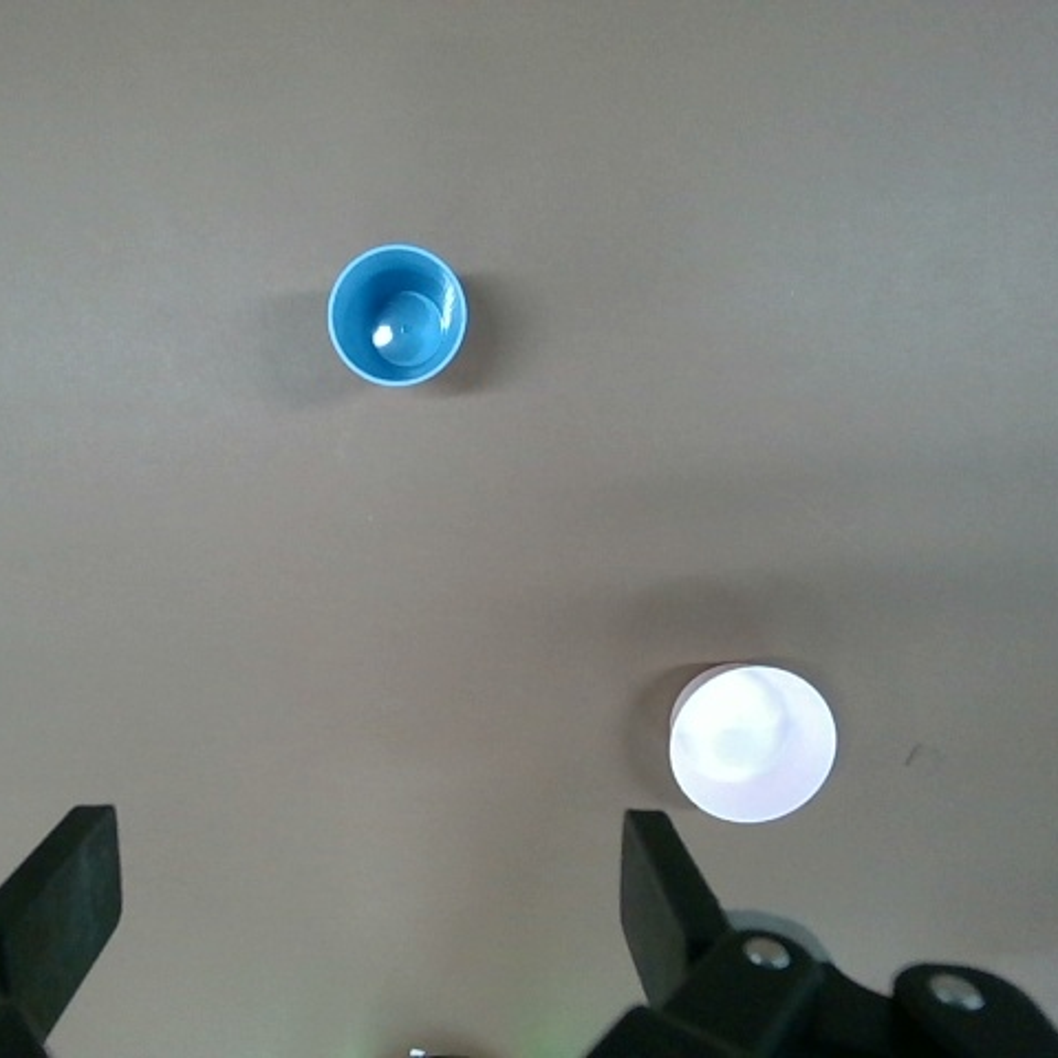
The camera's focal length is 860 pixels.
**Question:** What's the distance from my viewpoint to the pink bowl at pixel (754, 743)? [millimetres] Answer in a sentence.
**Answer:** Looking through the camera, the pink bowl at pixel (754, 743) is about 644 millimetres away.

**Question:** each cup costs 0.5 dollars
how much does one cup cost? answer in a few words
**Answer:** 0.5 dollars

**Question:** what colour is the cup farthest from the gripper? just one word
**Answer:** blue

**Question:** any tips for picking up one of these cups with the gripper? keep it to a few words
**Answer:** grip the sides gently

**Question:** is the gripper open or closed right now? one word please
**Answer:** open

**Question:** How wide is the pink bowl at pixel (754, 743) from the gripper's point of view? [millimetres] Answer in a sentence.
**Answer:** The real-world width of the pink bowl at pixel (754, 743) is close to 121 millimetres.

